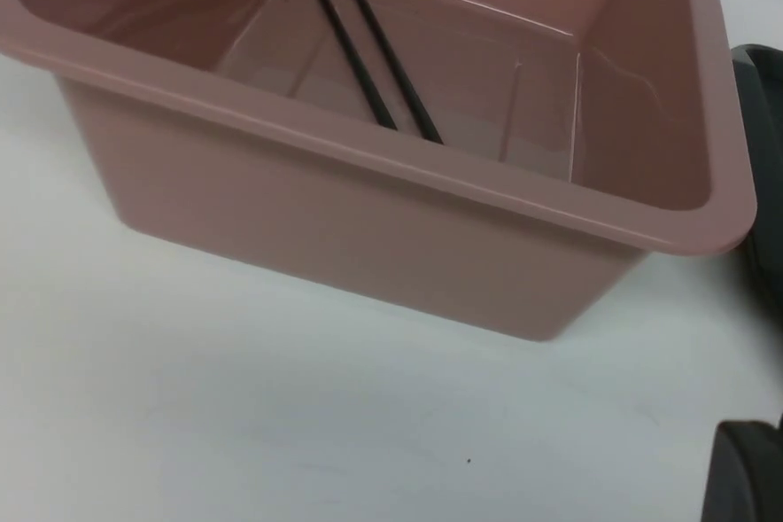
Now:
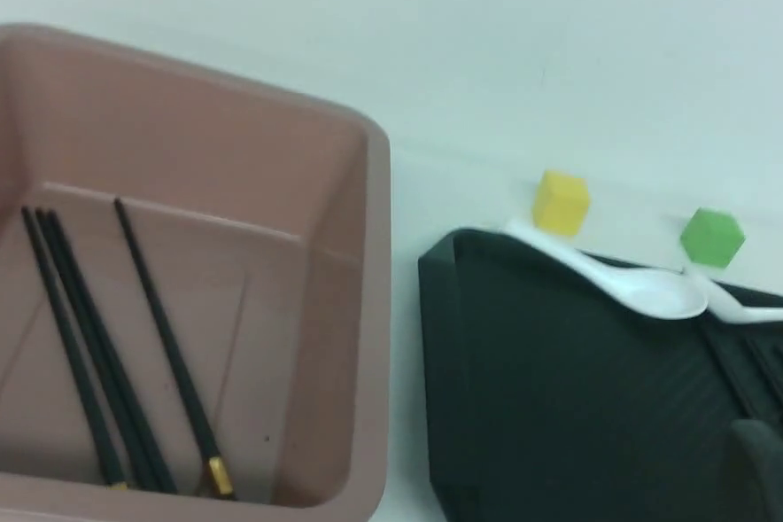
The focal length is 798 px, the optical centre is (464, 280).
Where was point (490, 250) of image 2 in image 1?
[779, 74]
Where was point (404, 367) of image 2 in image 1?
hidden
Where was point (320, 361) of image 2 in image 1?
[621, 127]
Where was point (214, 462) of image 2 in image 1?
hidden
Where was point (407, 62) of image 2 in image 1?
out of view
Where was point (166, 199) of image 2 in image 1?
out of view
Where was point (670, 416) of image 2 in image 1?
out of view
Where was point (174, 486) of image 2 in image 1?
hidden
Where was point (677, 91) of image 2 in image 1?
out of view
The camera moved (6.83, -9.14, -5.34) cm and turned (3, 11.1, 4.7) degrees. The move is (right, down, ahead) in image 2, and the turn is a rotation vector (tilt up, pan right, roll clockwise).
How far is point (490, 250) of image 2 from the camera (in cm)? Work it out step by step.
Same point in image 1: (779, 74)
Lens distortion: small
With the camera's turn undone = (779, 74) rotated by (-3, -11.1, -4.7) degrees = (594, 110)
Disparity in y = 110 − 250 = -140 px
Pixels from centre = 110 − 280 = -170 px
Depth = (focal length × move down − pixels from centre × move ahead) ÷ disparity = (798 × (-9.14) − (-170) × (-5.34)) ÷ (-140) = (-7293.72 − 907.8) ÷ (-140) = -8201.52 ÷ (-140) = 58.6 cm
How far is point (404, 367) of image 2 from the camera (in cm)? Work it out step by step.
Same point in image 1: hidden, so can't triangulate
Estimated depth ≈ 47.6 cm
